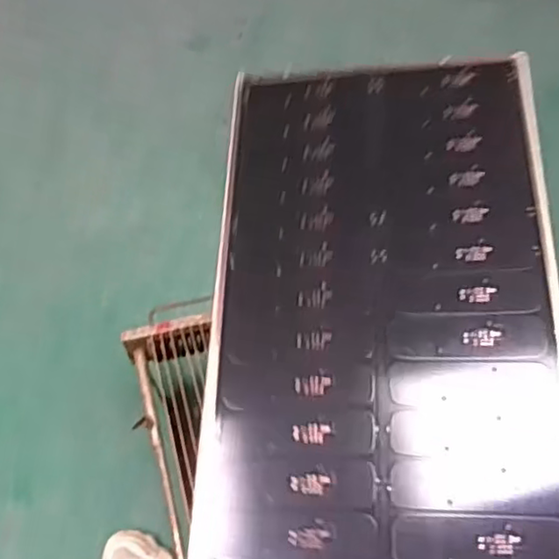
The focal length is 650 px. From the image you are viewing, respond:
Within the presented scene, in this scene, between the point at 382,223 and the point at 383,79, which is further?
the point at 383,79

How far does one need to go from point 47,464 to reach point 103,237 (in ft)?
1.465

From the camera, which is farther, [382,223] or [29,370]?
[29,370]

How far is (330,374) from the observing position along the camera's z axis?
1.469 feet

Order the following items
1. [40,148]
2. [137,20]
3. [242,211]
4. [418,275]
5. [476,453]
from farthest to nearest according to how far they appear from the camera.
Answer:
[137,20] → [40,148] → [242,211] → [418,275] → [476,453]

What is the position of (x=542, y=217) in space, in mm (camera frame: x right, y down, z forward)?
(193, -45, 477)

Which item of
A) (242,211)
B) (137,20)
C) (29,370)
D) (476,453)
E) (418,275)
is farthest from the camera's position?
(137,20)

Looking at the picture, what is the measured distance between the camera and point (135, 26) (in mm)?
1691

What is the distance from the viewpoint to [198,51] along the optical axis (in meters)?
1.615

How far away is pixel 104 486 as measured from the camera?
1.019 m

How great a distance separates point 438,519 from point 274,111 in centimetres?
35.4

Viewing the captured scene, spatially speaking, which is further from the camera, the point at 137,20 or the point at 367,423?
the point at 137,20

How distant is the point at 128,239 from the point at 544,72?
1.062 metres

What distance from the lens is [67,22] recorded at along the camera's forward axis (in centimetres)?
172.1

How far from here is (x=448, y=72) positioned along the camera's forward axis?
1.819 ft

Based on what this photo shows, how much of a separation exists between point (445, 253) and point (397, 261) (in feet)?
0.117

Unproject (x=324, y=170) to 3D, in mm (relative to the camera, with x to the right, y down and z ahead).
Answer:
(36, -87, 530)

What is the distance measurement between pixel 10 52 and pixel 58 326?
0.831 metres

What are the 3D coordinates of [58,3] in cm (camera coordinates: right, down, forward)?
(-59.1, -73.2, 177.1)

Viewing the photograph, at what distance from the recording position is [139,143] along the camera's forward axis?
140.9 cm

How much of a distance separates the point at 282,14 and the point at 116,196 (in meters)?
0.728

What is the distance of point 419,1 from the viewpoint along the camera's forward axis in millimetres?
1718

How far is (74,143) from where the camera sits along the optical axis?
141.0 centimetres
